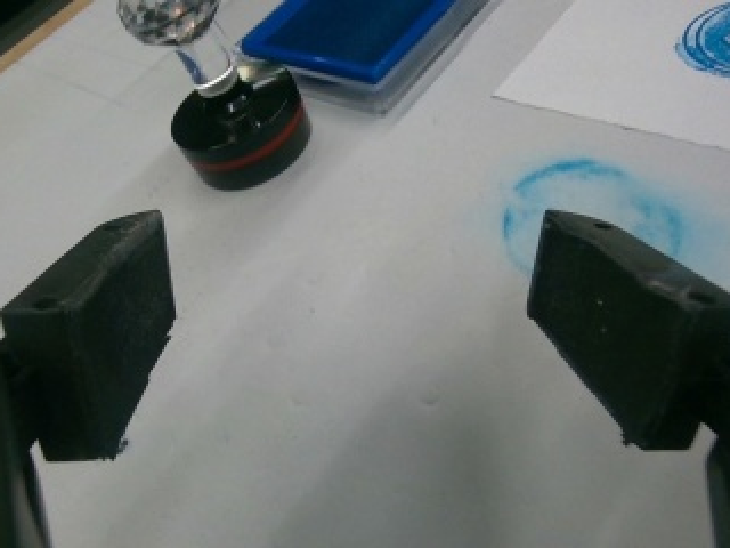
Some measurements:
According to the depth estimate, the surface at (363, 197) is 173 mm from the camera.
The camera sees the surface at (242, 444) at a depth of 132 mm.
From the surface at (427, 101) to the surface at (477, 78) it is 21 mm.
